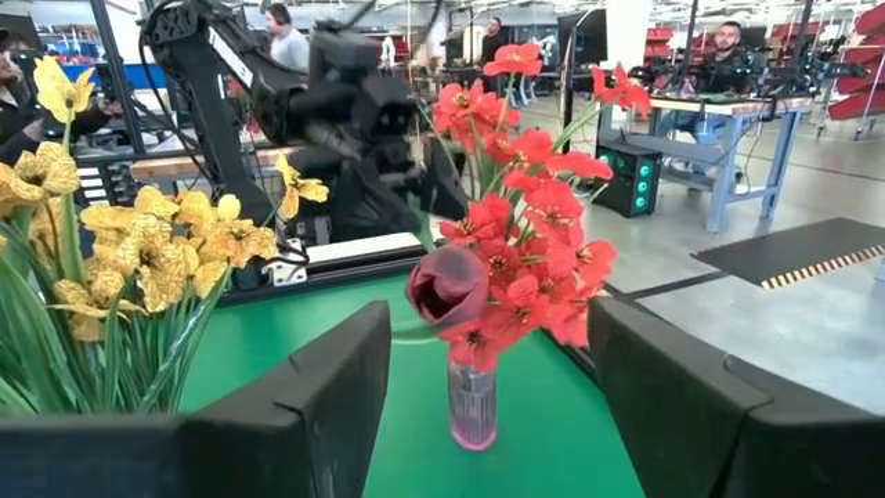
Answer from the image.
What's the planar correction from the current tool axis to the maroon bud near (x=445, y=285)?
Go 0.9 centimetres left and 2.8 centimetres down.
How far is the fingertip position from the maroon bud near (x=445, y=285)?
Close to 8.4 centimetres.
